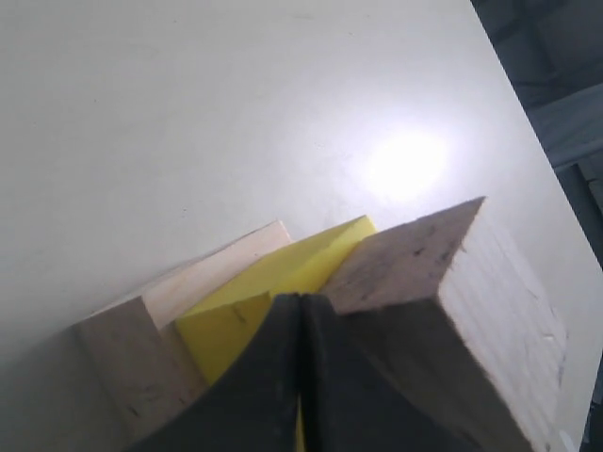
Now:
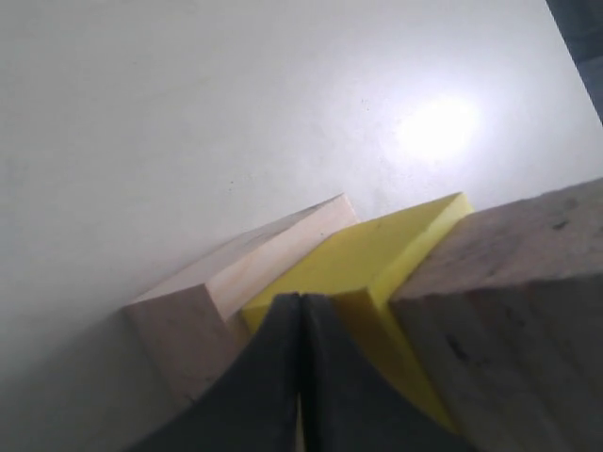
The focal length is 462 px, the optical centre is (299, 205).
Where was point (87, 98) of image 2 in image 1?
[47, 132]
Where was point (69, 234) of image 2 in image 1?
[23, 255]
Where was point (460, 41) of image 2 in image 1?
[409, 86]
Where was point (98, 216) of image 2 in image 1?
[52, 239]
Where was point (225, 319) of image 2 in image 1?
[159, 328]
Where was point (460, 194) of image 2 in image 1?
[364, 216]
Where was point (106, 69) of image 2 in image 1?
[67, 106]
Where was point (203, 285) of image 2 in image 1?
[139, 298]
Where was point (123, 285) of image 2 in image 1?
[74, 305]
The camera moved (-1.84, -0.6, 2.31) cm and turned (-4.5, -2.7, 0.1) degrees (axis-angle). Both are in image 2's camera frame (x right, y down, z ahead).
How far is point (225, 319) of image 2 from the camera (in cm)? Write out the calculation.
In image 1: (159, 328)
Lens distortion: small
Corrected for the turn = (159, 328) rotated by (4.5, 2.7, -0.1) degrees = (185, 289)
Disparity in x = 185 - 225 = -40 px
Pixels from centre = 185 - 299 = -114 px
Depth = (focal length · move right - pixels from centre · move ahead) / disparity = (462 · (-1.84) - (-114) · 2.31) / (-40) = (-850.08 - (-263.34)) / (-40) = -586.74 / (-40) = 14.7 cm
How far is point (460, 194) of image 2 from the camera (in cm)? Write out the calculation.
In image 1: (364, 216)
Lens distortion: small
Corrected for the turn = (364, 216) rotated by (4.5, 2.7, -0.1) degrees = (386, 179)
Disparity in x = 386 - 460 = -74 px
Pixels from centre = 386 - 299 = 87 px
Depth = (focal length · move right - pixels from centre · move ahead) / disparity = (462 · (-1.84) - 87 · 2.31) / (-74) = (-850.08 - 200.97) / (-74) = -1051.05 / (-74) = 14.2 cm
